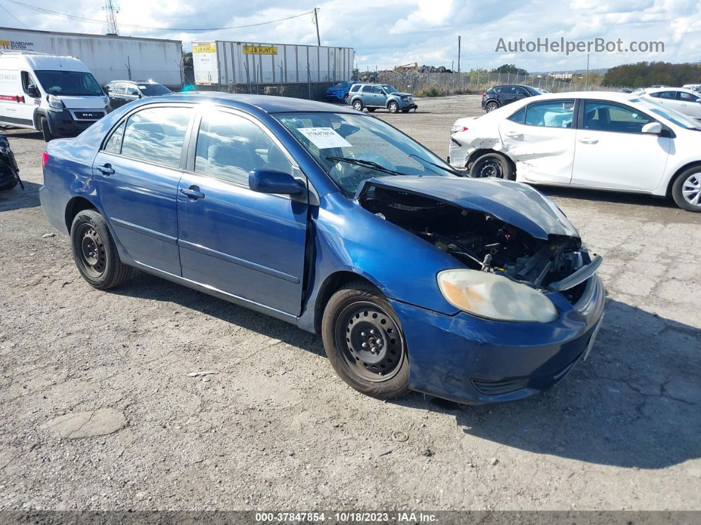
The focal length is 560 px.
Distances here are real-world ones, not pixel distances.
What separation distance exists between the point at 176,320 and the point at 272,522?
7.56 ft

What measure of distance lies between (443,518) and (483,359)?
77 cm

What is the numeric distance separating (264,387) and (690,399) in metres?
2.57

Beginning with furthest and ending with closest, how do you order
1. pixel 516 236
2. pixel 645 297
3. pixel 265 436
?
pixel 645 297 → pixel 516 236 → pixel 265 436

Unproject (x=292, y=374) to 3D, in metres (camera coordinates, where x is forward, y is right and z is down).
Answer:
(3.62, -0.37, 0.72)

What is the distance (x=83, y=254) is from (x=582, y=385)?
13.7ft

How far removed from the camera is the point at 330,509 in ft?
8.20

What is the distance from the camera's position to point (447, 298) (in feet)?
9.43

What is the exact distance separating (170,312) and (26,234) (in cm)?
332

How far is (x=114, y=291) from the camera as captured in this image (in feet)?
16.2

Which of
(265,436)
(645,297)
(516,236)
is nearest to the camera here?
(265,436)

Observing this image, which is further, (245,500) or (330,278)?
(330,278)

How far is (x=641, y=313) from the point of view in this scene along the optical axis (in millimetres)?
4586

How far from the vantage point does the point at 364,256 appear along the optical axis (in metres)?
3.16

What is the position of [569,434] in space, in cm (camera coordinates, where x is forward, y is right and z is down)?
(304, 119, 93)

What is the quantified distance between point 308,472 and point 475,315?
112 cm

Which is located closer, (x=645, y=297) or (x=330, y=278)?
(x=330, y=278)

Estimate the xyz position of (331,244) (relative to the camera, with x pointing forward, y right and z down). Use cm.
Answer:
(332, -11, -11)

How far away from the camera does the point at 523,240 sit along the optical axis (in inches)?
141

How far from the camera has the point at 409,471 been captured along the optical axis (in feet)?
9.00

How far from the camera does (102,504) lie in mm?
2490

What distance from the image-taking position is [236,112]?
3.95 metres

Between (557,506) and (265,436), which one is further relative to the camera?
(265,436)
